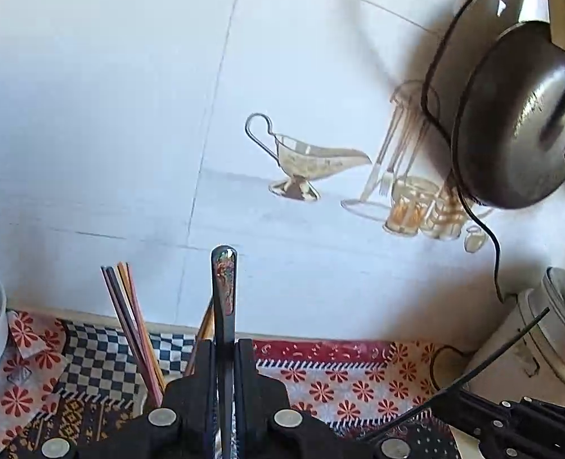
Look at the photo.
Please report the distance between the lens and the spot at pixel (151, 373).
27.7 cm
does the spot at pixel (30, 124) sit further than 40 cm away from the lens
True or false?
false
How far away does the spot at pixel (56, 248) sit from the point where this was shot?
33.4 cm
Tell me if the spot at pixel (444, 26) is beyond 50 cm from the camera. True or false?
false
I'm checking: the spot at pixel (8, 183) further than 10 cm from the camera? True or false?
true
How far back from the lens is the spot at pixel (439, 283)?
47.6 cm
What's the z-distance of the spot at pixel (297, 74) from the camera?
29.1 cm
